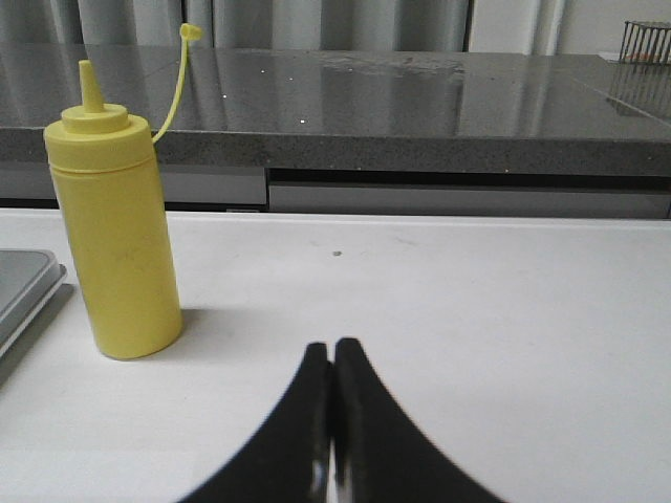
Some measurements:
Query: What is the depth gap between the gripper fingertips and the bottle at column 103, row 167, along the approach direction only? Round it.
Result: 20 cm
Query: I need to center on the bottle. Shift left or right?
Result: left
